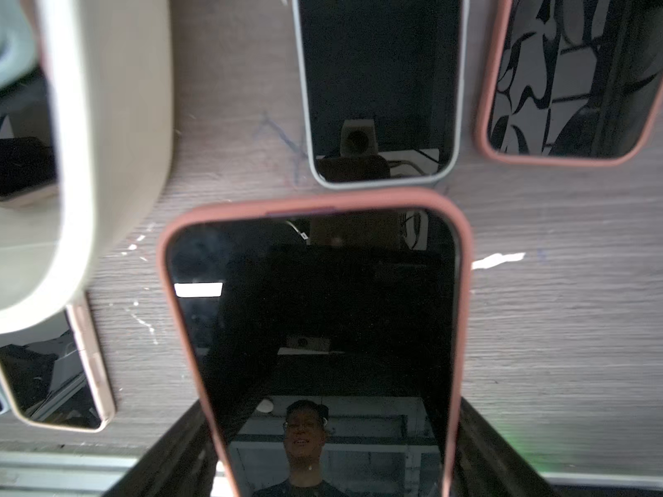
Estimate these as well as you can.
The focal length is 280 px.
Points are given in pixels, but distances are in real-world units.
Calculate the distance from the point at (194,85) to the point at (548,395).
I get 263 mm.
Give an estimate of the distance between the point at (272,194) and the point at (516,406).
My estimate is 198 mm.
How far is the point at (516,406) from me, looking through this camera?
Its depth is about 177 mm.
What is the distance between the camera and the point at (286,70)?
That's 131 mm.
